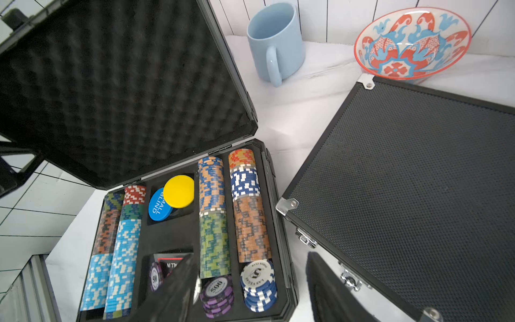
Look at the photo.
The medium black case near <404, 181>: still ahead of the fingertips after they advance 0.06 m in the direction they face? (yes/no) Yes.
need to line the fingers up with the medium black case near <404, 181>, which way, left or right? Looks like right.
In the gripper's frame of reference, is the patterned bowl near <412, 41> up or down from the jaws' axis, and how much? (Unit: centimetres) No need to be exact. The gripper should go 11 cm up.
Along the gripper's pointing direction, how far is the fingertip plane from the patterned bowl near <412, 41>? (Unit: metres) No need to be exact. I'd say 0.25 m.
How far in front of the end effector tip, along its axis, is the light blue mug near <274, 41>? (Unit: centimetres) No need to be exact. Approximately 29 cm.
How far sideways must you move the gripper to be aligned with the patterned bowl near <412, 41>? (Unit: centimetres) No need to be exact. Just about 24 cm to the right.
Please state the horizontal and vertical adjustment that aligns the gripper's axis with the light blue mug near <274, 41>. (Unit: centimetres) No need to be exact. Go 3 cm to the right and 12 cm up.
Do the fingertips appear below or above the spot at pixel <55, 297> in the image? The fingertips appear above the spot at pixel <55, 297> in the image.
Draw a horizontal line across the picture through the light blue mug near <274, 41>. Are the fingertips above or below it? In the picture, the fingertips are below the light blue mug near <274, 41>.
